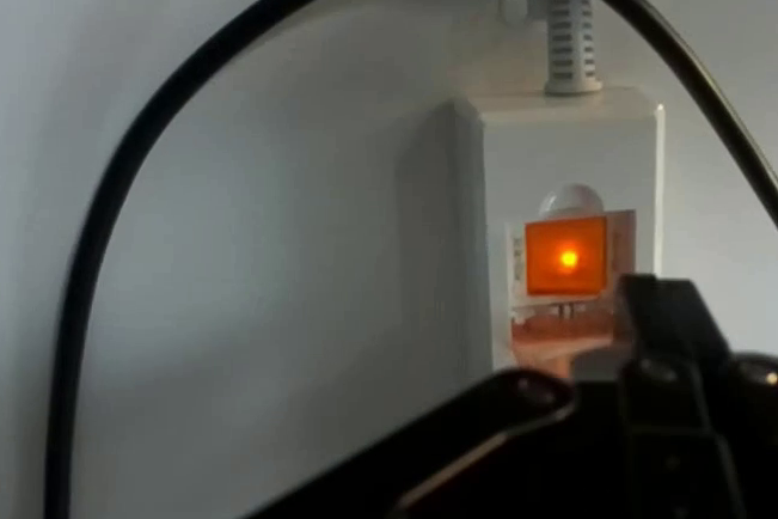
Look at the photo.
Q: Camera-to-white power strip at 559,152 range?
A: About 21.0 centimetres.
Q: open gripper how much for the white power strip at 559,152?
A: About 5.0 centimetres.
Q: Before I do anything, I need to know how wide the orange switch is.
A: About 2.0 centimetres.
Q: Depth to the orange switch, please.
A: About 21.8 centimetres.
